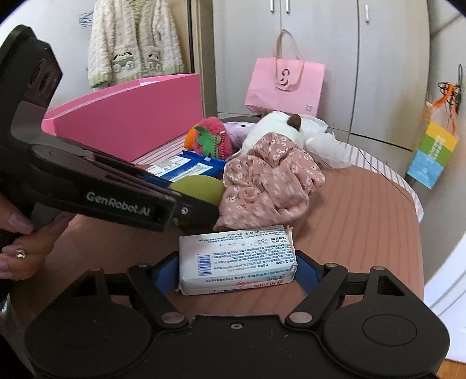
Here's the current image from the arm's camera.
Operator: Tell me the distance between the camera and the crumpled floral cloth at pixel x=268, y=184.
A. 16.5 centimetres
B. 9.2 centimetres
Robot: A
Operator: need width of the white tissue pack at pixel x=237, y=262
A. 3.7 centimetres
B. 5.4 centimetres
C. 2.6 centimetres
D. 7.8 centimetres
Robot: A
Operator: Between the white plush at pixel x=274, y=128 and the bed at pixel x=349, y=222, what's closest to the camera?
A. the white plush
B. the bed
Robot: B
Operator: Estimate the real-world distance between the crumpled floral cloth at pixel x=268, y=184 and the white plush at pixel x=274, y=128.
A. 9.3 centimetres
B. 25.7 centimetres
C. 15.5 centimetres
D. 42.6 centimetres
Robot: A
